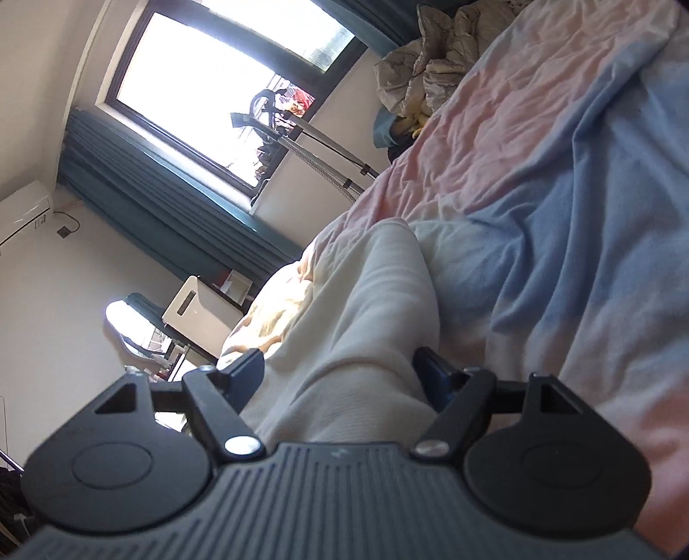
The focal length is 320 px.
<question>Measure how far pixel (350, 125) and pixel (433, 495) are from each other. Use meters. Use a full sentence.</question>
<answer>The straight-line distance between pixel (350, 125) and pixel (433, 495) is 1.685m.</answer>
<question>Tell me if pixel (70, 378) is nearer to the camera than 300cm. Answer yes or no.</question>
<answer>Yes</answer>
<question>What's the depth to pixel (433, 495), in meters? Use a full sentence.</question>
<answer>The estimated depth of pixel (433, 495) from the camera is 0.044m.</answer>
